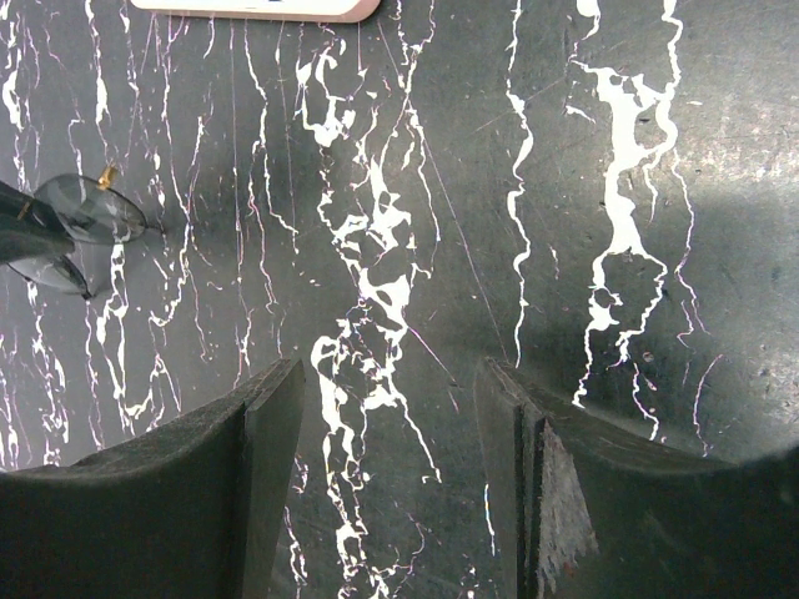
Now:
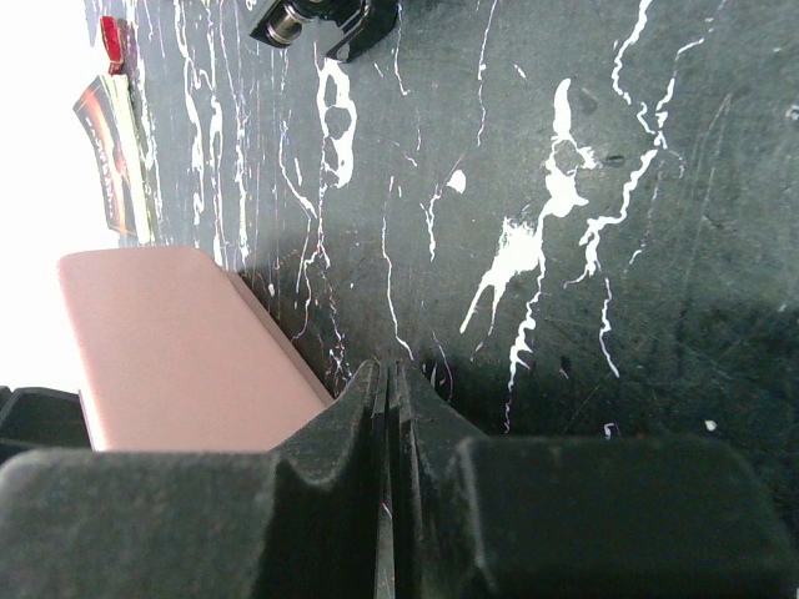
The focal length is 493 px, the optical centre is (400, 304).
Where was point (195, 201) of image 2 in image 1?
out of view
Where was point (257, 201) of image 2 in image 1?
out of view
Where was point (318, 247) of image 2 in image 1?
out of view
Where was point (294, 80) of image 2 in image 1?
out of view
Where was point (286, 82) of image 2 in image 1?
out of view
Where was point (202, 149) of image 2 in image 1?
out of view
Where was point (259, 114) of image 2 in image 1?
out of view
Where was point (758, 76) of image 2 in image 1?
out of view
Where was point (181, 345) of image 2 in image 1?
out of view
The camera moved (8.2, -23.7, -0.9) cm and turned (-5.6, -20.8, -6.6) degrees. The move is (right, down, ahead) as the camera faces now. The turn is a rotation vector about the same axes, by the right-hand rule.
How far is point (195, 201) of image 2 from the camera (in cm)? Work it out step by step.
Same point in image 1: out of view, so can't triangulate
Depth ≈ 31.7 cm
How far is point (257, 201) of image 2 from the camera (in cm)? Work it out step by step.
Same point in image 1: out of view, so can't triangulate
Depth ≈ 23.2 cm
